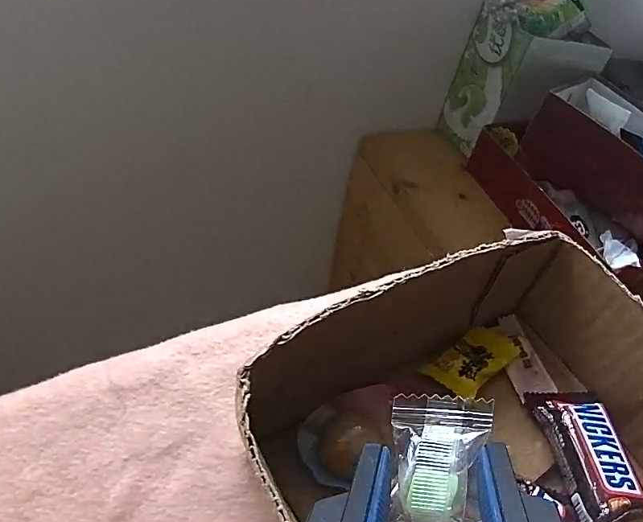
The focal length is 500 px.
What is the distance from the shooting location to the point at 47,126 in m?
0.527

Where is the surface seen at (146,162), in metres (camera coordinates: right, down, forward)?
(-0.243, -0.138, 0.640)

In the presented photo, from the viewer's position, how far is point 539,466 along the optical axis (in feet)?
0.626

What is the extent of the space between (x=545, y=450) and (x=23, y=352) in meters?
0.868

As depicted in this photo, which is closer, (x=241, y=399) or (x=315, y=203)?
(x=241, y=399)

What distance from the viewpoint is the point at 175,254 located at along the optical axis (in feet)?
2.601

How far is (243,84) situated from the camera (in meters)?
0.620

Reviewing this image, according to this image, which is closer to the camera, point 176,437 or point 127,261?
point 176,437

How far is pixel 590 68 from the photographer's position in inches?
26.26

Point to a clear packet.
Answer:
[436, 464]

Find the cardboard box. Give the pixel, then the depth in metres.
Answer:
(597, 311), 0.205 metres

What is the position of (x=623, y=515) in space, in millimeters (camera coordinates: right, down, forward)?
(117, 100, 150)

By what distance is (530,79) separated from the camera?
650mm

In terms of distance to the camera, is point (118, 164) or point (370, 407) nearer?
point (370, 407)

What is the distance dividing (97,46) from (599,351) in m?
0.563

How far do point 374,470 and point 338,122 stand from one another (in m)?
0.684

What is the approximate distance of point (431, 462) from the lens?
11.2 cm

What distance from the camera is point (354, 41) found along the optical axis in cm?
63.4

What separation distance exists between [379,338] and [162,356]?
0.102 m
